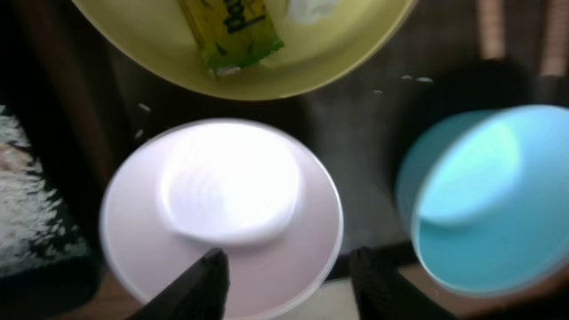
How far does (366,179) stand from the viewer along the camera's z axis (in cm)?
19.8

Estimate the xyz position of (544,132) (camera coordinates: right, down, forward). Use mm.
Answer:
(156, -17, 172)

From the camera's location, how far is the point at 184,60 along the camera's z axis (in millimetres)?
152

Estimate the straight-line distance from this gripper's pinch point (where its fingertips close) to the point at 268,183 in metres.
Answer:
0.10

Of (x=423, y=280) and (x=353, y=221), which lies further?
(x=423, y=280)

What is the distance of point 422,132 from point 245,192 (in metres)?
0.12

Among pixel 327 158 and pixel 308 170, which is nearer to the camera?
pixel 308 170

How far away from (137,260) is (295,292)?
9.1 cm

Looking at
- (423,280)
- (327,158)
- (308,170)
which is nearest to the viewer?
(308,170)

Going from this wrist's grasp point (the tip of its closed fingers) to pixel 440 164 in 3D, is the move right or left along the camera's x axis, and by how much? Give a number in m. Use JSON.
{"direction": "right", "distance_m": 0.080}

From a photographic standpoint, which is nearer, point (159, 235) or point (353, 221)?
point (159, 235)

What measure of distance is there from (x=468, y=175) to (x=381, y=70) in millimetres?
102

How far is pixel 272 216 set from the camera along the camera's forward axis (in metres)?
0.19

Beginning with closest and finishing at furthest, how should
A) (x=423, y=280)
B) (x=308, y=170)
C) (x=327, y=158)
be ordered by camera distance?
(x=308, y=170) → (x=327, y=158) → (x=423, y=280)

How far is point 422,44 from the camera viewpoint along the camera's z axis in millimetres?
173

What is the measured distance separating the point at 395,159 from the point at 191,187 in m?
0.13

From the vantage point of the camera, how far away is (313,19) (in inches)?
6.29

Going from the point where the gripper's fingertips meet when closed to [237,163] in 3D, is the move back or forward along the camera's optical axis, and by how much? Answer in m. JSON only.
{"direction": "forward", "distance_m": 0.082}

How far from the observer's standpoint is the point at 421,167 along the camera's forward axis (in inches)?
6.44

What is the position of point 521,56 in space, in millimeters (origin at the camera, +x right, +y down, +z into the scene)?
(150, -67, 183)

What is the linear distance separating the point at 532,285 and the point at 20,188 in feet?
1.30

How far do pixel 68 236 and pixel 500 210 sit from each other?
0.29m

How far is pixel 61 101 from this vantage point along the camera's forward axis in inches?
6.17

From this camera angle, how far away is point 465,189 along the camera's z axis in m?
0.21

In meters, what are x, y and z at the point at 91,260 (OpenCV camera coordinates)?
(-0.123, 0.063, 0.180)

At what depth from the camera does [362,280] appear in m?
0.07

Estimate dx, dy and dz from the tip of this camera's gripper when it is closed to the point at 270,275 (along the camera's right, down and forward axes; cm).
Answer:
(-0.9, 3.7, 8.3)
